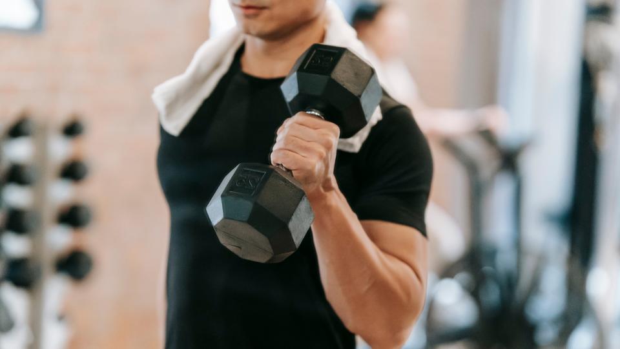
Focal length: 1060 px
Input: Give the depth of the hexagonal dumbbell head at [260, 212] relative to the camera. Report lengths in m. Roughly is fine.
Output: 1.26 m.
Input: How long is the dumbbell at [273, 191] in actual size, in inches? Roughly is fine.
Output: 11 in.
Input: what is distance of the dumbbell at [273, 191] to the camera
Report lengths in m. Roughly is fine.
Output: 1.27 m.
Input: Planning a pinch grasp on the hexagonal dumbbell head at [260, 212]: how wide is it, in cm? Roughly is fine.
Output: 12 cm.
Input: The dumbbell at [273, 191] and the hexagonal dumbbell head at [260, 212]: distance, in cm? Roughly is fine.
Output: 3 cm.
